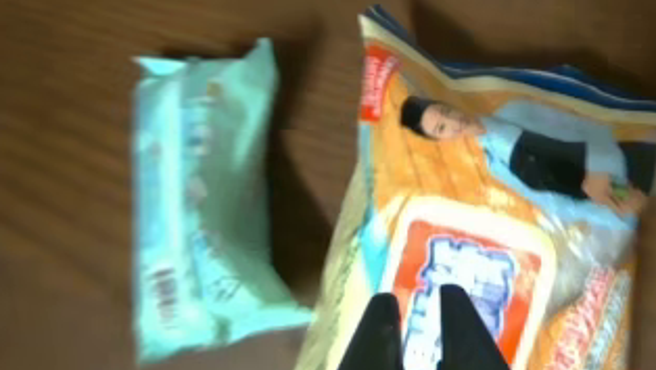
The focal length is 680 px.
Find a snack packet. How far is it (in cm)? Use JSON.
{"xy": [209, 291], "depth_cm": 23.8}
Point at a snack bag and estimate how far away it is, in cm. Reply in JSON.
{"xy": [517, 166], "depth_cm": 21.2}
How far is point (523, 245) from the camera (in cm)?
20.6
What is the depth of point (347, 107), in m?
0.28
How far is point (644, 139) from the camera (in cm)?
22.7
